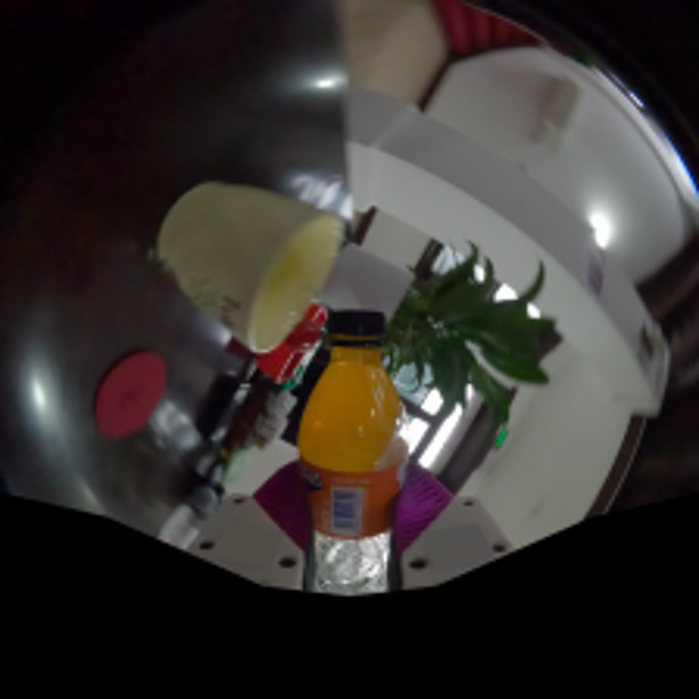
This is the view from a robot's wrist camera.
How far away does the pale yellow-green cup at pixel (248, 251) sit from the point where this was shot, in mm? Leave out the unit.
110
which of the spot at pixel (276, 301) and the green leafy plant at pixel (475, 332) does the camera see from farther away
green leafy plant at pixel (475, 332)
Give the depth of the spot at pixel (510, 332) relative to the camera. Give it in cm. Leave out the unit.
41.9
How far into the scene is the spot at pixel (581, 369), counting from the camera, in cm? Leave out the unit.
243.7
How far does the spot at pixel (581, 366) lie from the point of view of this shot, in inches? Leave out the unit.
96.9
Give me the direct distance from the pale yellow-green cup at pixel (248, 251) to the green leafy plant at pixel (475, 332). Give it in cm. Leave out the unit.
44.4
